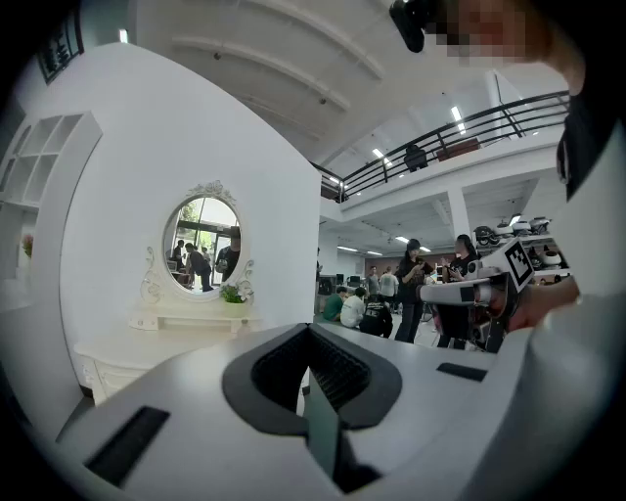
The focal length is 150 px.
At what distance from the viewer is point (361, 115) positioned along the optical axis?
3.334m

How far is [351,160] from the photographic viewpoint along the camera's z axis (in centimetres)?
517.3

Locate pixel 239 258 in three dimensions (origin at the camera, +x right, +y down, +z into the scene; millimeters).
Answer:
(-433, 51, 831)

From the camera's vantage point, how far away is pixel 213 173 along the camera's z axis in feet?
2.630

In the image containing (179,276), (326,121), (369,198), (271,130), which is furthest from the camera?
(326,121)

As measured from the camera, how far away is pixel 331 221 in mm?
3951

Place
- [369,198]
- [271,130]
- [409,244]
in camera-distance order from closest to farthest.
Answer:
1. [271,130]
2. [409,244]
3. [369,198]

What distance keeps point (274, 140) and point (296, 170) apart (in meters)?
0.338

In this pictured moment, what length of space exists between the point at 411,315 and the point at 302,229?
1.821m

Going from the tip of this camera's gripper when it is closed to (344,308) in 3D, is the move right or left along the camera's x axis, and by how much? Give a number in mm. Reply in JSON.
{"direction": "right", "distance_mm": 693}

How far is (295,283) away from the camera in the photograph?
1083mm

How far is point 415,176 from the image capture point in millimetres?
2160

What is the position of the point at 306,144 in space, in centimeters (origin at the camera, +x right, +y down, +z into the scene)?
(-18.8, -407.8, 496.7)

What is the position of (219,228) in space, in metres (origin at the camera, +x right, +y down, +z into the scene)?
(-0.565, -0.134, 0.819)

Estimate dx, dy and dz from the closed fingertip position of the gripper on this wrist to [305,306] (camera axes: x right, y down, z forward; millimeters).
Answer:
(-54, 389, 1001)

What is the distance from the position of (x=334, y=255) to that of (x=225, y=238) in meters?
4.422

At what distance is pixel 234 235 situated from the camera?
861 mm

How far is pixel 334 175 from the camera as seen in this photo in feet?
12.640

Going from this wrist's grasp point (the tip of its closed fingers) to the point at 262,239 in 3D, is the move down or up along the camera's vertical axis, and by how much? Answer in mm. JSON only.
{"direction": "up", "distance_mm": 128}

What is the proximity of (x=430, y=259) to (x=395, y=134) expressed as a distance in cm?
493.0

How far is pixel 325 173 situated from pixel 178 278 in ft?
13.908

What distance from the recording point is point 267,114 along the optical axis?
12.138ft

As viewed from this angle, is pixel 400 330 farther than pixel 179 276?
Yes

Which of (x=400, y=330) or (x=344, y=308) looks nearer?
(x=400, y=330)

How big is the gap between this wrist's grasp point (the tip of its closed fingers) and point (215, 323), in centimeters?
80.0

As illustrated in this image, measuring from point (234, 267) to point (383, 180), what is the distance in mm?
3374

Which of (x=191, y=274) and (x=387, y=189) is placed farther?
(x=387, y=189)
